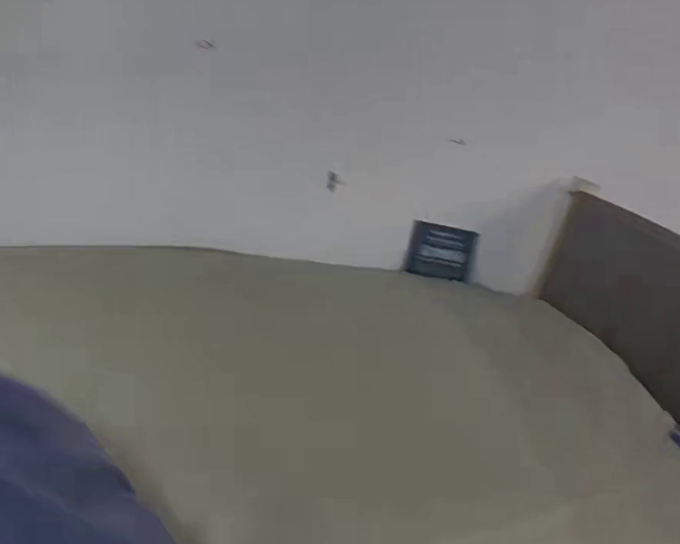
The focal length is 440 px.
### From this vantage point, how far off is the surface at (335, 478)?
Approx. 39.1 centimeters

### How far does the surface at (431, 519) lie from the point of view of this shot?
Approx. 35.6 centimeters

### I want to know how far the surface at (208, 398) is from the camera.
Approx. 47.9 centimeters

